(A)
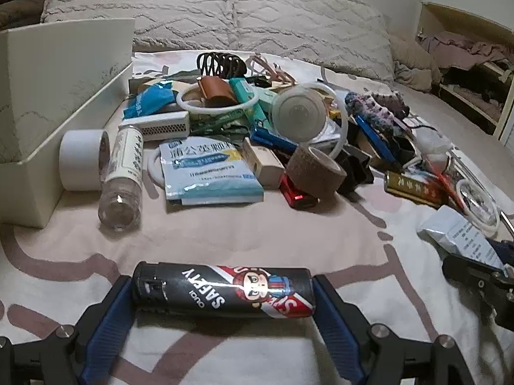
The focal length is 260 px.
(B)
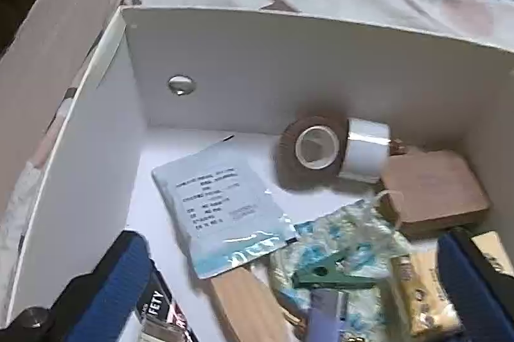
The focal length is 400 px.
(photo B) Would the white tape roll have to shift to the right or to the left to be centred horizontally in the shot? Left
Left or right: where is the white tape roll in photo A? Left
